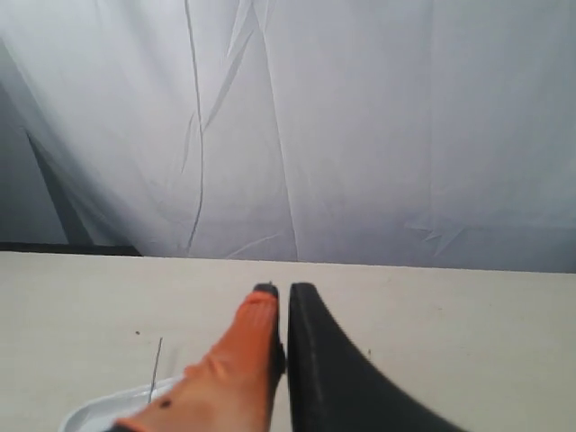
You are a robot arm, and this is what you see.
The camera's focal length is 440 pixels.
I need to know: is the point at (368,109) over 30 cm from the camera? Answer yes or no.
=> Yes.
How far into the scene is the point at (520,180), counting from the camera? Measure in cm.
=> Its depth is about 67.0 cm.
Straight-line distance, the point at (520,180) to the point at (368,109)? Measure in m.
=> Best guess: 0.251 m.
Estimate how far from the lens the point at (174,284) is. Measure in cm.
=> It's roughly 69.7 cm from the lens.
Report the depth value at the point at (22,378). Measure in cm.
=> The depth is 55.1 cm.
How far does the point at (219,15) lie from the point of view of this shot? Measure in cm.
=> About 68.9 cm.
